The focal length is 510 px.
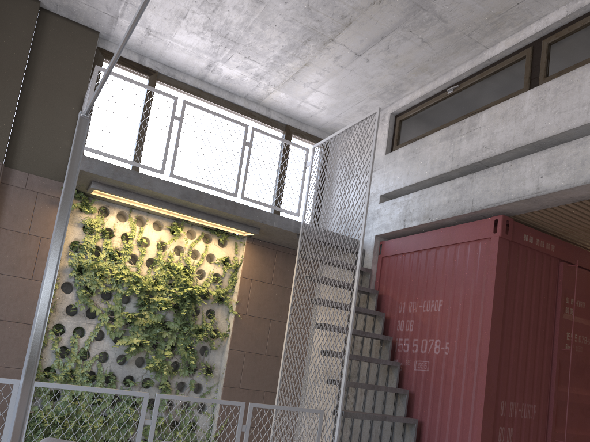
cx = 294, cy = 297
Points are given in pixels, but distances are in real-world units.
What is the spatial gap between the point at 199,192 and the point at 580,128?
3903mm

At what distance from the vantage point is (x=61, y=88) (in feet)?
19.7

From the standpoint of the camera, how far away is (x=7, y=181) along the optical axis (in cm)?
566

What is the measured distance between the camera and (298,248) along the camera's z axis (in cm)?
633

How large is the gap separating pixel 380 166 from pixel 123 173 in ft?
11.1

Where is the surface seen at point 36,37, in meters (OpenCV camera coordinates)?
(-3.02, -3.04, 5.90)

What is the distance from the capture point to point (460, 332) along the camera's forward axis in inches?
208

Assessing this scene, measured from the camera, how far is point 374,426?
235 inches

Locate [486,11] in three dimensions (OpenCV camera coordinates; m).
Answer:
(1.89, -2.84, 5.01)

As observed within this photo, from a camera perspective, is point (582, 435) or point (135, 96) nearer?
point (582, 435)

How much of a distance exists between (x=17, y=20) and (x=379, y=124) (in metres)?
4.59

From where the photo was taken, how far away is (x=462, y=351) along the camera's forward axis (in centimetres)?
520

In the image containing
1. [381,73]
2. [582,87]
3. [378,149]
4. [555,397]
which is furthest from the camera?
[378,149]

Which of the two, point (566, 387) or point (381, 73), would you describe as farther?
point (381, 73)

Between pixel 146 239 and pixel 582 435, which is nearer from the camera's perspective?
pixel 582 435

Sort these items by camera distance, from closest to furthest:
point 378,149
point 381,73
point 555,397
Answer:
1. point 555,397
2. point 381,73
3. point 378,149

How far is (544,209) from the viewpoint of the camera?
498cm

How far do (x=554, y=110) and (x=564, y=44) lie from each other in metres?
0.73

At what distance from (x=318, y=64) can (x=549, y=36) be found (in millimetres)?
2577

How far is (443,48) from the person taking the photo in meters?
5.65

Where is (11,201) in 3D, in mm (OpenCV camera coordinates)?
(-3186, -1078, 5672)

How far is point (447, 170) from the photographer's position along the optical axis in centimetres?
574

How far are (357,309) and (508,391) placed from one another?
1862 mm
